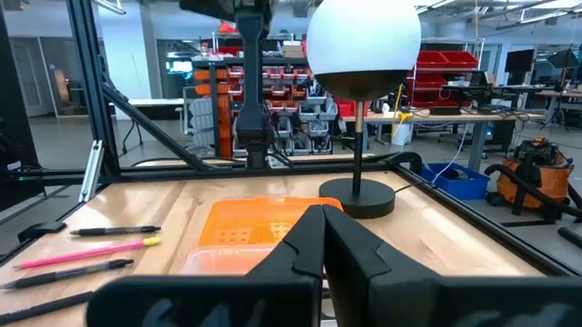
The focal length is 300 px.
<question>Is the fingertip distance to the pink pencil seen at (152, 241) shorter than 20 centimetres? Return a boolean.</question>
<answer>false</answer>
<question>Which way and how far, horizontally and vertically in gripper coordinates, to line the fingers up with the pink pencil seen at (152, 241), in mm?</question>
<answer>Shift 223 millimetres to the left and 208 millimetres down.</answer>
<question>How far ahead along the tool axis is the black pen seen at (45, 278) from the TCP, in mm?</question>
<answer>About 191 millimetres along the axis.</answer>
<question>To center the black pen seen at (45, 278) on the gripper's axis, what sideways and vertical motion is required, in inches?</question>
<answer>To center the black pen seen at (45, 278) on the tool axis, the gripper moves 12.3 inches to the left and 7.9 inches down.</answer>
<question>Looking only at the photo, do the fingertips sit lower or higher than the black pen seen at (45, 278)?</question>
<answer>In the photo, the fingertips appear higher than the black pen seen at (45, 278).</answer>
